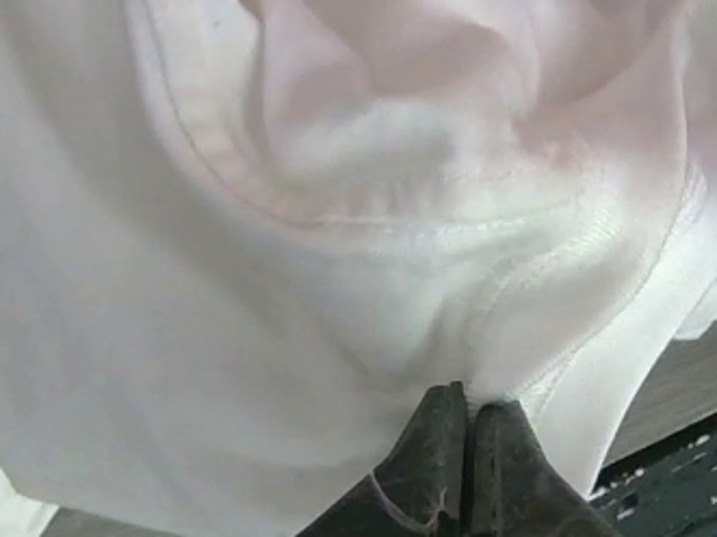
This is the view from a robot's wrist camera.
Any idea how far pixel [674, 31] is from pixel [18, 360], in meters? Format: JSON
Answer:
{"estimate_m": 0.149}
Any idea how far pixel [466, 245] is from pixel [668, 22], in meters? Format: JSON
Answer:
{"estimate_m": 0.084}
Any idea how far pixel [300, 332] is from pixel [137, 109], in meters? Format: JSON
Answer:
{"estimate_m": 0.046}
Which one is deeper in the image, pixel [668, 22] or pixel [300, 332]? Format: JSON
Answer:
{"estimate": "pixel [668, 22]"}
